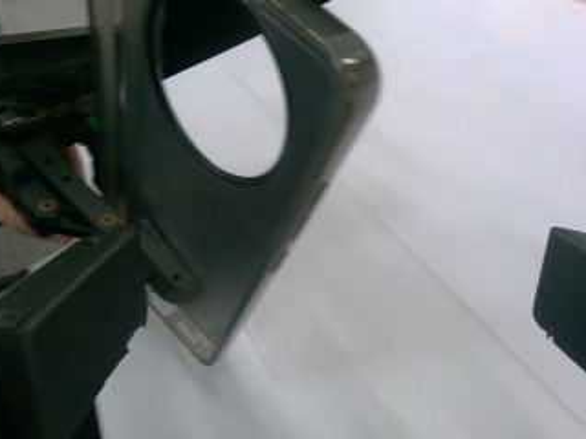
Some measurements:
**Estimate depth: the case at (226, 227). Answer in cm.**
13.2

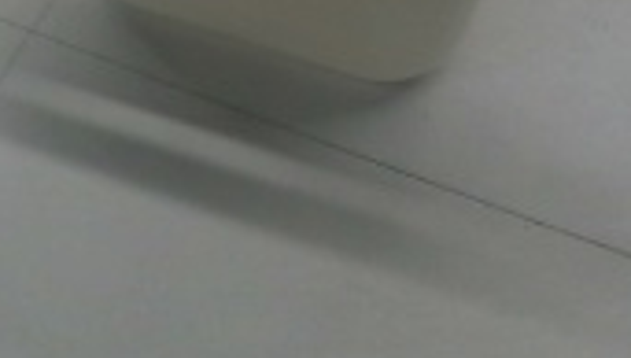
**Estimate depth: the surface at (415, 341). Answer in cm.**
16.4

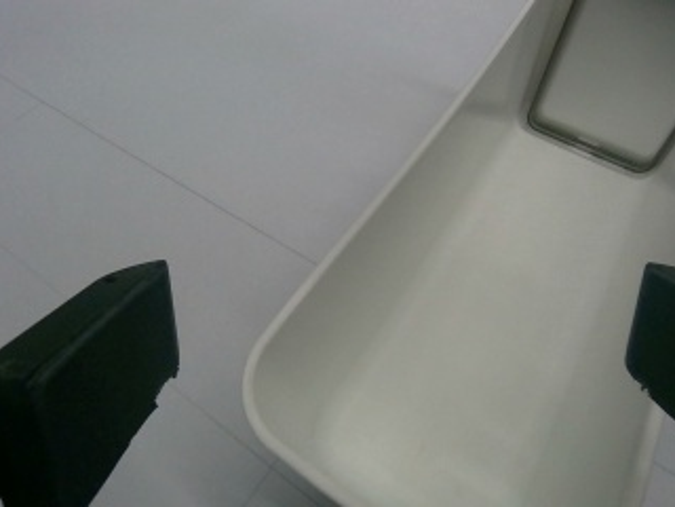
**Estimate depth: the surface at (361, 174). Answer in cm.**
28.5

